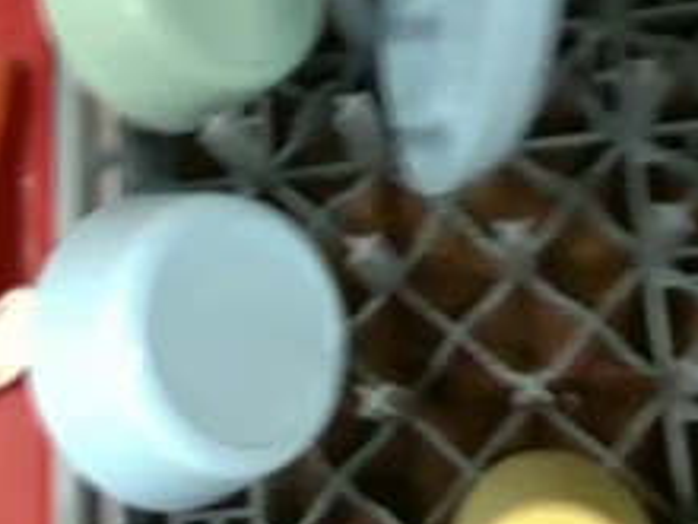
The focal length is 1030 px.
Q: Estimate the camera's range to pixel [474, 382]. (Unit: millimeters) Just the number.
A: 437
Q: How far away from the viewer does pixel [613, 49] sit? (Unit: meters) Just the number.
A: 0.438
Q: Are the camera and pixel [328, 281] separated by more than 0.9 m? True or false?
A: False.
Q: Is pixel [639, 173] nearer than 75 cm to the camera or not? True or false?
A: True.
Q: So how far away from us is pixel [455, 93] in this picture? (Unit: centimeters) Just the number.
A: 39.7
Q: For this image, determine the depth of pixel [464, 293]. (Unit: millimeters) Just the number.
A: 443
